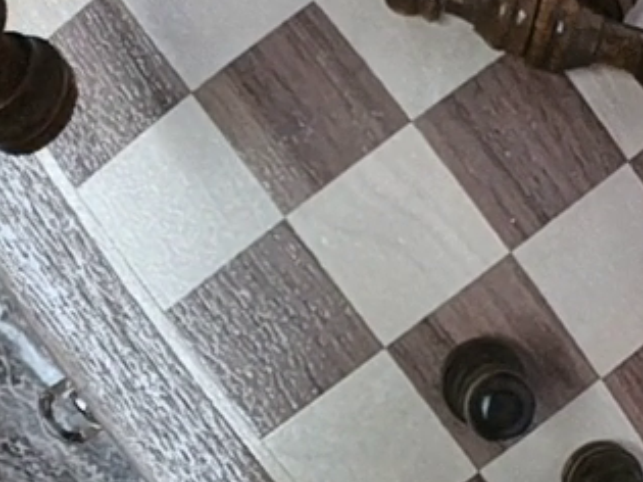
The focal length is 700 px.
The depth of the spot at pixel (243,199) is 0.132 m.
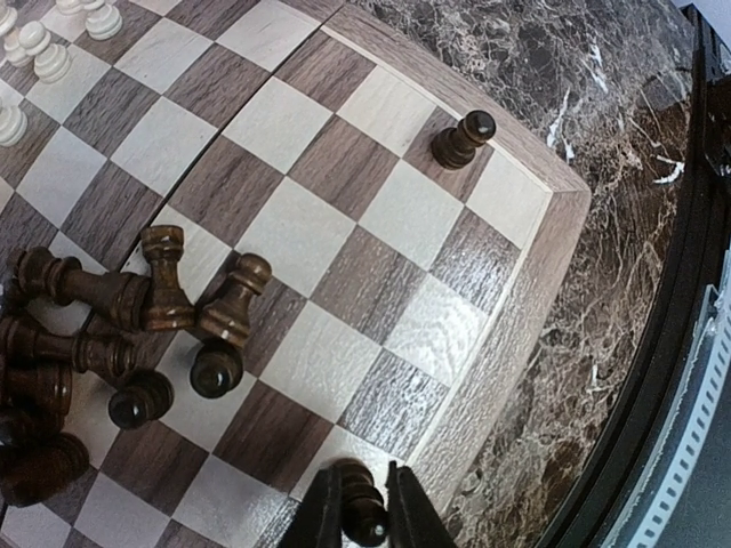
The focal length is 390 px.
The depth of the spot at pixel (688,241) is 0.210 m.
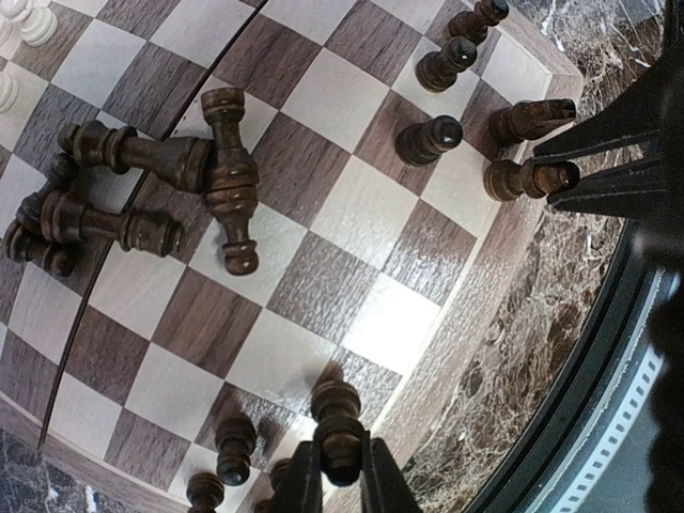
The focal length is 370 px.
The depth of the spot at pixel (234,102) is 0.102 m.
